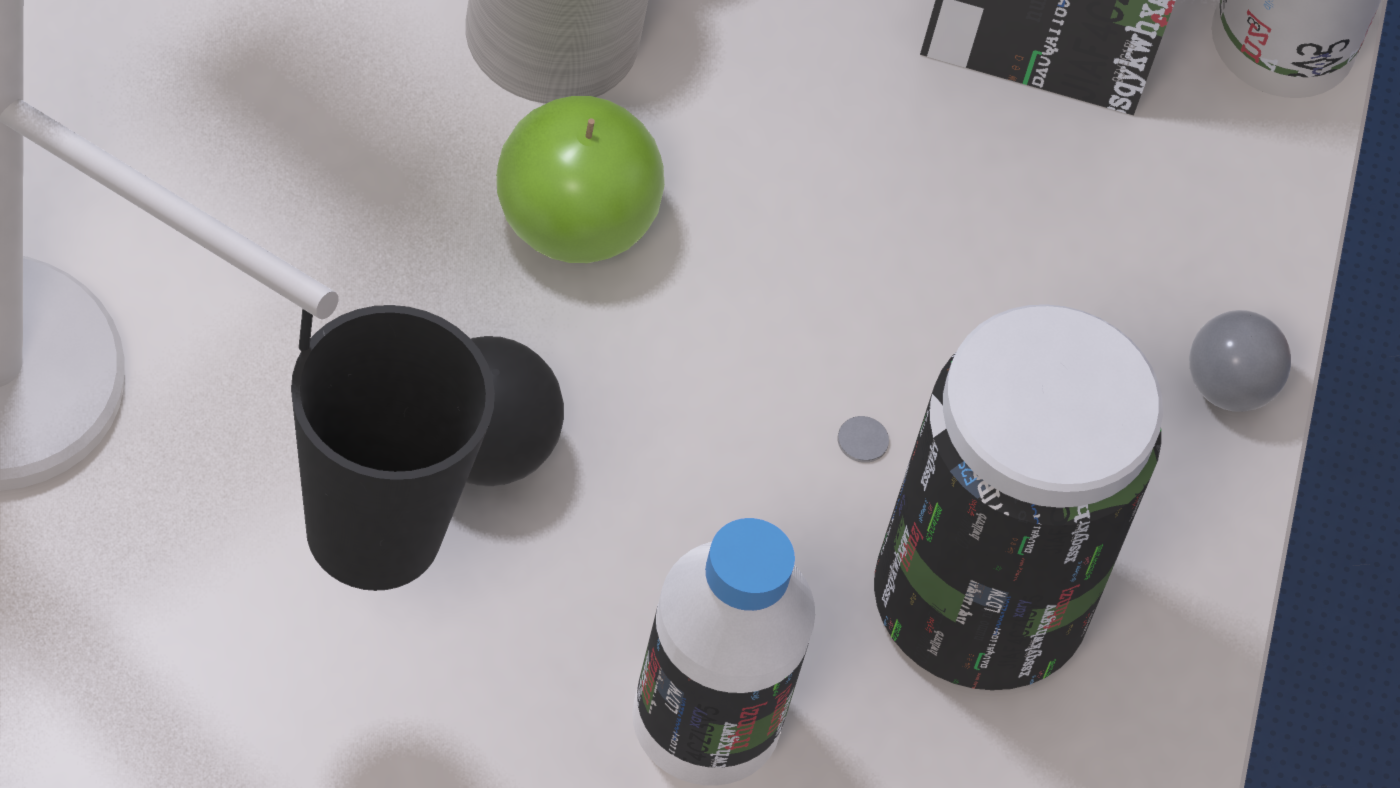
The ball at (1240, 360) appears at a camera distance of 1.78m.
The jar at (1018, 496) appears at a camera distance of 1.62m.
The coin at (863, 439) appears at a camera distance of 1.78m.
Pixel (1374, 4) appears at a camera distance of 1.86m.
The bottle at (724, 655) appears at a camera distance of 1.62m.
Pixel (765, 32) appears at a camera distance of 1.88m.
